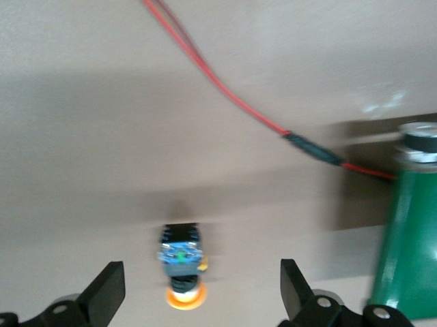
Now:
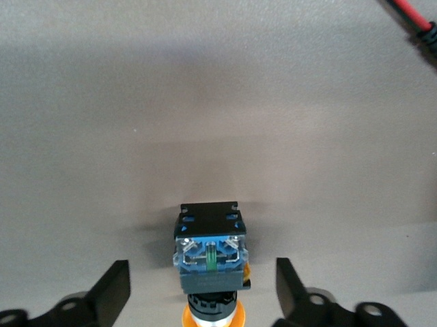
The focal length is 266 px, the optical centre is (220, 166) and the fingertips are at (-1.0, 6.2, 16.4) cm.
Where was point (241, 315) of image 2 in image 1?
[203, 291]
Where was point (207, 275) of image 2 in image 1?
[179, 265]
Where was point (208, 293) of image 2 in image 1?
[180, 276]
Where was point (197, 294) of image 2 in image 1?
[174, 277]
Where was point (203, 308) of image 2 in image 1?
[178, 285]
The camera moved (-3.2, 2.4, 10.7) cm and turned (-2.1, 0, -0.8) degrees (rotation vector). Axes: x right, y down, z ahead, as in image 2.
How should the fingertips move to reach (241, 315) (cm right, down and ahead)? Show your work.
In image 1: (203, 291)
Lens distortion: small
Corrected for the turn = (203, 291) rotated by (2.1, 0, 0.8) degrees = (202, 279)
Disparity in x = 202 − 241 = -39 px
Pixels from centre = 202 − 220 = -18 px
Depth = (focal length × move right − pixels from centre × move ahead) / disparity = (266 × (-3.2) − (-18) × 10.7) / (-39) = (-851.2 − (-192.6)) / (-39) = -658.6 / (-39) = 16.9 cm
Right of the camera = (x − centre x) × depth / focal length = (241 − 220) × 16.9 / 266 = 1.3 cm
Down from the camera = (y − centre y) × depth / focal length = (315 − 166) × 16.9 / 266 = 9.5 cm
Offset = (right, down, depth) − fingertips = (1.3, 9.5, 16.9) − (-1.0, 6.2, 16.4) = (2.3, 3.3, 0.5) cm
Is that point where the fingertips would close? no
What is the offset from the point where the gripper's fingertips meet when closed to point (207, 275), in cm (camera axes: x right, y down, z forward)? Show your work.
In image 1: (179, 265)
Lens distortion: small
Corrected for the turn = (179, 265) rotated by (2.1, 0, 0.8) degrees = (178, 253)
Disparity in x = 178 − 207 = -29 px
Pixels from centre = 178 − 220 = -42 px
Depth = (focal length × move right − pixels from centre × move ahead) / disparity = (266 × (-3.2) − (-42) × 10.7) / (-29) = (-851.2 − (-449.4)) / (-29) = -401.8 / (-29) = 13.9 cm
Right of the camera = (x − centre x) × depth / focal length = (207 − 220) × 13.9 / 266 = -0.7 cm
Down from the camera = (y − centre y) × depth / focal length = (275 − 166) × 13.9 / 266 = 5.7 cm
Offset = (right, down, depth) − fingertips = (-0.7, 5.7, 13.9) − (-1.0, 6.2, 16.4) = (0.3, -0.5, -2.5) cm
Is that point where the fingertips would close? yes
